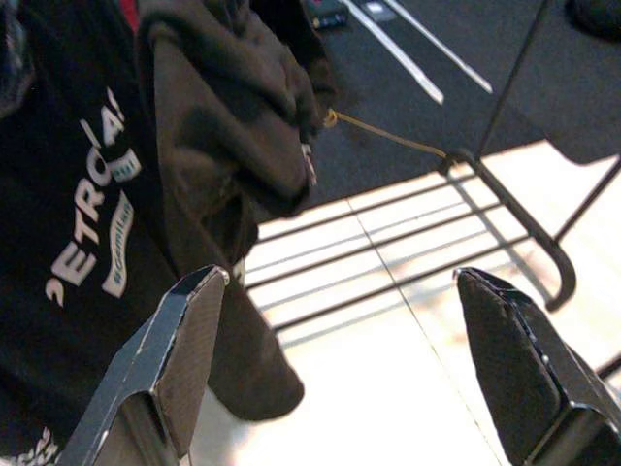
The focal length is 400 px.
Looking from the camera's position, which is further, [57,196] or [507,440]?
[57,196]

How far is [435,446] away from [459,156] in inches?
27.61

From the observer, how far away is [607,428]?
0.061 m

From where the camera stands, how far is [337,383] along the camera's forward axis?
77.4 centimetres

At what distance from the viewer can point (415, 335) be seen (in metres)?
0.819

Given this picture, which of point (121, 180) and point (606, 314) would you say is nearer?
point (121, 180)

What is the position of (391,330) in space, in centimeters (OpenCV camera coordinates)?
(16.7, 21.2, 82.8)

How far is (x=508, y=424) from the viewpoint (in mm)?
81

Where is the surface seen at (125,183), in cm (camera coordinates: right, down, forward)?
(-16.1, -4.1, 33.3)

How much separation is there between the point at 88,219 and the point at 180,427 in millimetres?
281

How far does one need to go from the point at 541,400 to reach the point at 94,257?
12.96 inches

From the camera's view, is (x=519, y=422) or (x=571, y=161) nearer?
(x=519, y=422)

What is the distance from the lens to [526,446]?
76 mm

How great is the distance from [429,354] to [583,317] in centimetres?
35.5

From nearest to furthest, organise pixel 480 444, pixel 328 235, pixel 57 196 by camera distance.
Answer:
1. pixel 57 196
2. pixel 480 444
3. pixel 328 235

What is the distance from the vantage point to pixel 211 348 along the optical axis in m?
0.099

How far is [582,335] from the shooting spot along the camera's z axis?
81.0 cm

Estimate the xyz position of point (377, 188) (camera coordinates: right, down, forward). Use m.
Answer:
(0.181, -0.118, 1.089)

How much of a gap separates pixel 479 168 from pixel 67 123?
912 millimetres

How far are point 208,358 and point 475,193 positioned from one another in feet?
3.445

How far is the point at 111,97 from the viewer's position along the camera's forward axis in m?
0.299

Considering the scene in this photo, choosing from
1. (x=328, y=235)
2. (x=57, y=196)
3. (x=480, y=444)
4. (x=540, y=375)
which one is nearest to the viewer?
(x=540, y=375)

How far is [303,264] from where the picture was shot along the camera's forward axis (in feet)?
3.062
